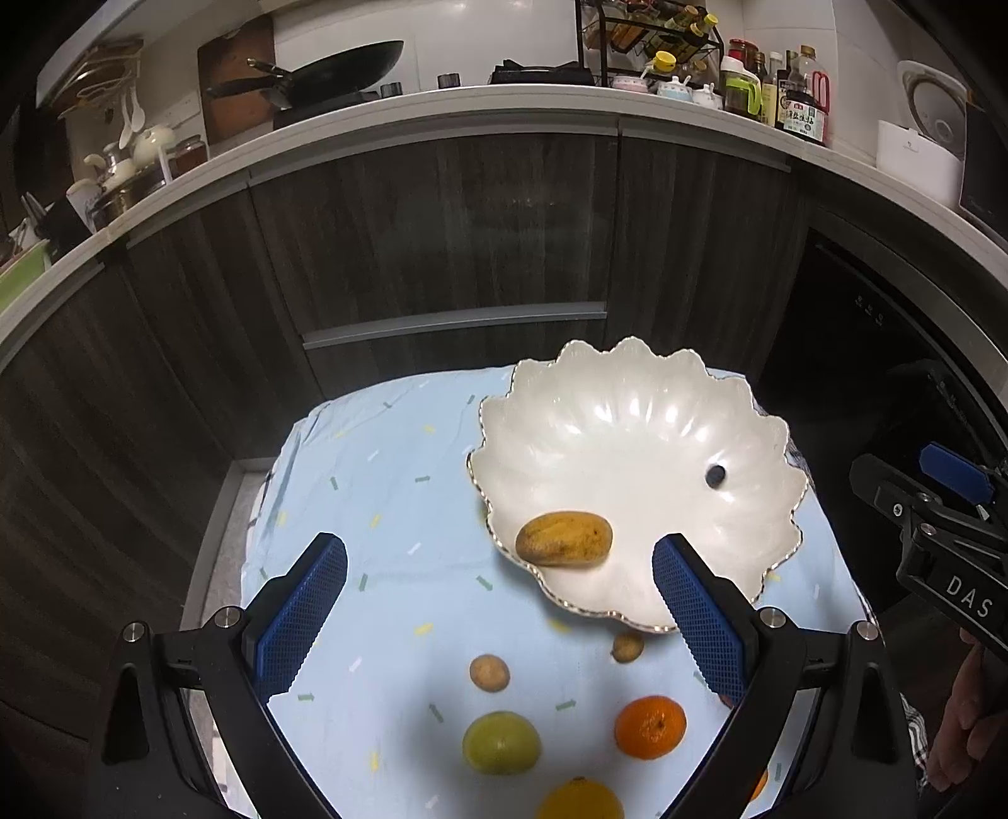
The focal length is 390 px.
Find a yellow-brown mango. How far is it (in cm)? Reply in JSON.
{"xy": [563, 538], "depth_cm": 25.6}
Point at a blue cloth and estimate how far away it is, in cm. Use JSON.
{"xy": [378, 479], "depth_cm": 35.8}
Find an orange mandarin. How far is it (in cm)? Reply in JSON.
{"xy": [651, 726], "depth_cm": 17.2}
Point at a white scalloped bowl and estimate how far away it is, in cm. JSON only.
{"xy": [637, 433], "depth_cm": 37.5}
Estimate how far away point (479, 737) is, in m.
0.174
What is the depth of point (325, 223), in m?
0.513
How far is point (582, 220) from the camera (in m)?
0.550
